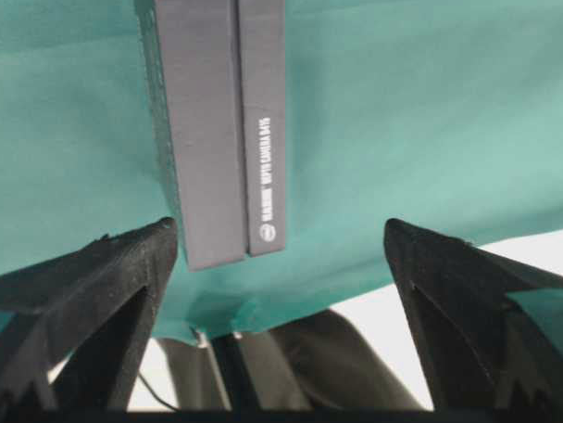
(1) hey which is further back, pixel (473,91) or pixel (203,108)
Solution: Pixel (473,91)
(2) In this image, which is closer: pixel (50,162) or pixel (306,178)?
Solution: Pixel (50,162)
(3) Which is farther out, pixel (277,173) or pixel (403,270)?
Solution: Pixel (277,173)
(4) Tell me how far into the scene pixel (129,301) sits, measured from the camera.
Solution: 14.1 cm
